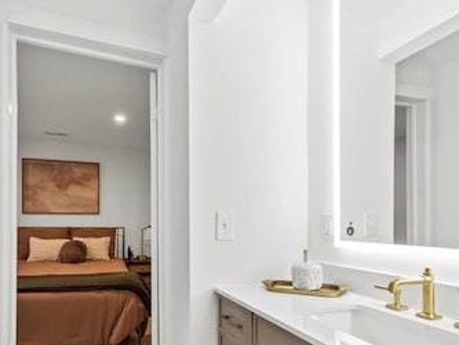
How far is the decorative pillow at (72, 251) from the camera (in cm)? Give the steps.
Edge pixels: (58, 252), (87, 251)
True size ≈ 36.6 cm
Size in the image = √((87 - 58)² + (252 - 251)²) = 29 px
Focal length ≈ 340 px
Depth = focal length · true size / size in the image = 340 · 36.6 / 29 = 429.1 cm
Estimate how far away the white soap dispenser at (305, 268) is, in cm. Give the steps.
Edge pixels: (306, 248), (306, 291)
True size ≈ 17.5 cm
Size in the image = 291 - 248 = 43 px
Depth = focal length · true size / size in the image = 340 · 17.5 / 43 = 138.4 cm
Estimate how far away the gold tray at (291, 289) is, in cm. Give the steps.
Edge pixels: (263, 285), (347, 292)
True size ≈ 35.2 cm
Size in the image = √((347 - 263)² + (292 - 285)²) = 84 px
Depth = focal length · true size / size in the image = 340 · 35.2 / 84 = 142.5 cm
